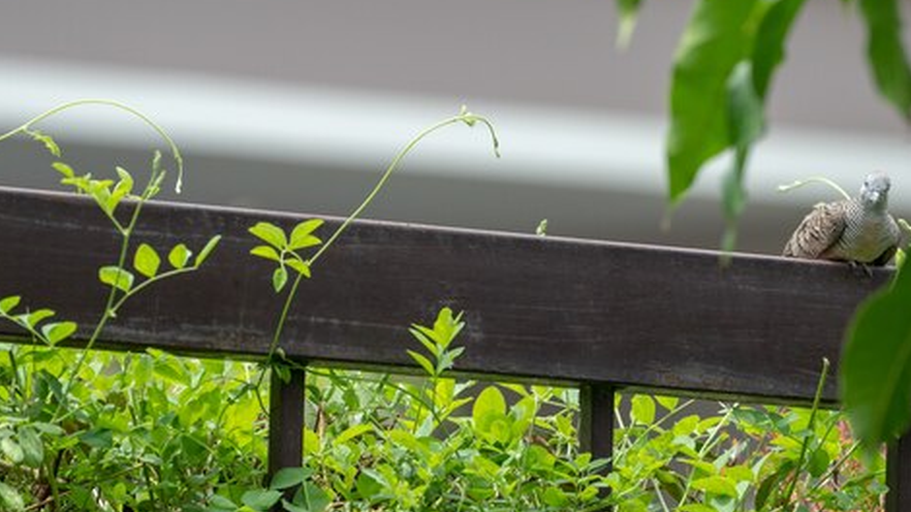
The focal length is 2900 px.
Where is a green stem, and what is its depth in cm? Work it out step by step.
Location: (369, 200)
Opposite edges: (268, 355), (462, 113)
Size in the image = sqrt((462 - 268)^2 + (355 - 113)^2) = 310 px
Physical size ≈ 31.9 cm
Distance from the camera = focal length * physical size / size in the image = 2900 * 31.9 / 310 = 298.4 cm
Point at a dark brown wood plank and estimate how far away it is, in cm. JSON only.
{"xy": [285, 458], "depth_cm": 283.3}
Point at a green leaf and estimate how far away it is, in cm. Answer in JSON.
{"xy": [886, 30], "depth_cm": 184.0}
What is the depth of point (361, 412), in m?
3.032
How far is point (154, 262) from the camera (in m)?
2.806
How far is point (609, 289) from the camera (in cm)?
293.9
